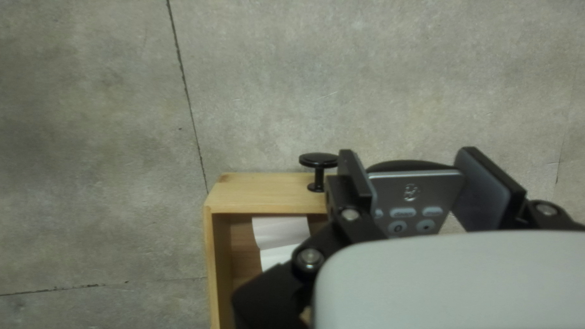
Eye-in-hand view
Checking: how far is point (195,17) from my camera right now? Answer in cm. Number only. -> 24.1
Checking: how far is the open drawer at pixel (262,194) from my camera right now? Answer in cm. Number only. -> 23.8
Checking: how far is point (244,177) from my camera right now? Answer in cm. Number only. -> 27.0
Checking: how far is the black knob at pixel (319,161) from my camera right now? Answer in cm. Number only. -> 23.0
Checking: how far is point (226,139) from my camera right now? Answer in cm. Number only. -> 27.6
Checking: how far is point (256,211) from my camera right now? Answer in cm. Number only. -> 22.1
